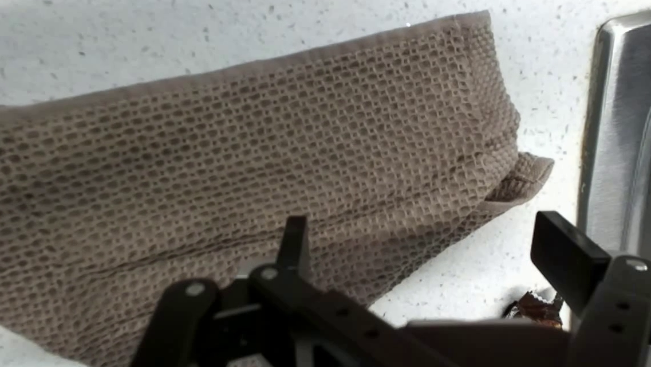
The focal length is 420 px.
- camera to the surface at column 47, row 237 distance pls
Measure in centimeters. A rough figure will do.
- Around 18 cm
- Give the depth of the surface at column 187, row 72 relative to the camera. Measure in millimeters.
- Around 185 mm
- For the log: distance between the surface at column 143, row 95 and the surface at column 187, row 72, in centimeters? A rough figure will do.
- Around 2 cm
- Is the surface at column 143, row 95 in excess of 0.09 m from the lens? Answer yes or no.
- Yes
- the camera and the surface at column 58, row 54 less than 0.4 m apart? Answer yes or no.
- Yes
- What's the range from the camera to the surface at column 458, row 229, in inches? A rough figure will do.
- Around 8 in
